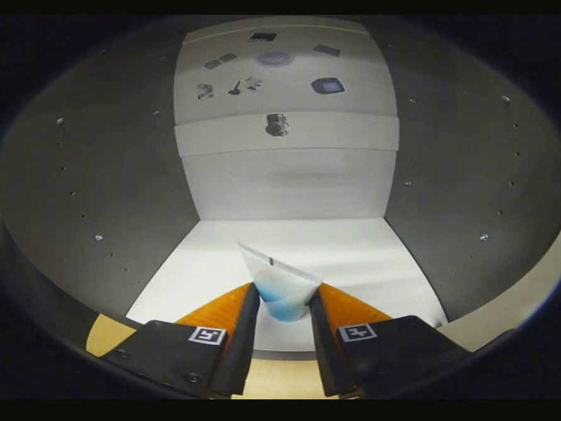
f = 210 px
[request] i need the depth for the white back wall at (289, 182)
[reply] Roughly 34.4 cm
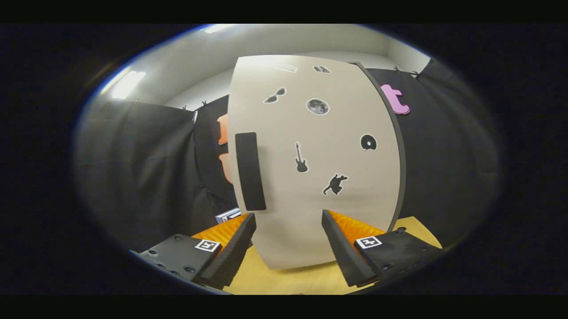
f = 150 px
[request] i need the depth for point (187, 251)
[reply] Roughly 6.1 cm
